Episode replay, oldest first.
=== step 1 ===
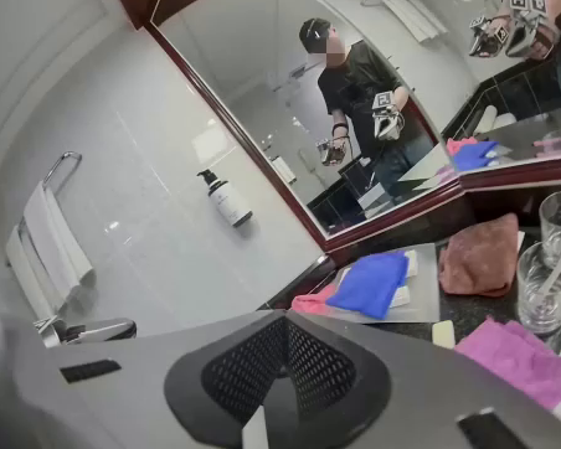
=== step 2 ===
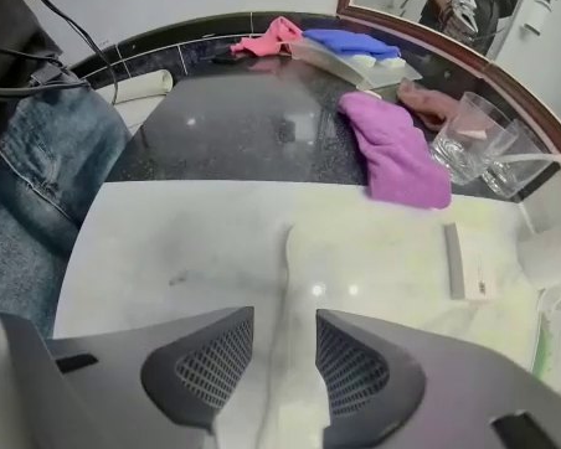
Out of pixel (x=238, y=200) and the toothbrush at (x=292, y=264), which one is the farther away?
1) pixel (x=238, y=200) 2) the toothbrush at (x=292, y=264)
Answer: 1) pixel (x=238, y=200)
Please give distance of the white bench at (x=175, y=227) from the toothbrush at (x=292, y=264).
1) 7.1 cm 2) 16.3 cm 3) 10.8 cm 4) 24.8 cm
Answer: 3) 10.8 cm
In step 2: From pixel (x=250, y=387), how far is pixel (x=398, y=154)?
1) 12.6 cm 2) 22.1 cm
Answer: 2) 22.1 cm
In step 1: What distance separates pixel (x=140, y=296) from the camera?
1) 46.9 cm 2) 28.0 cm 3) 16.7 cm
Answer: 1) 46.9 cm
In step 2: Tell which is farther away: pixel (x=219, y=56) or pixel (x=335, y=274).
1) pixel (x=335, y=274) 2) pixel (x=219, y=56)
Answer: 2) pixel (x=219, y=56)
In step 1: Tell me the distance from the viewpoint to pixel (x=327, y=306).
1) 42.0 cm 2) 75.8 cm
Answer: 1) 42.0 cm
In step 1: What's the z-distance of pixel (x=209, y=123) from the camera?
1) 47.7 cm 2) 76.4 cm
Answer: 1) 47.7 cm
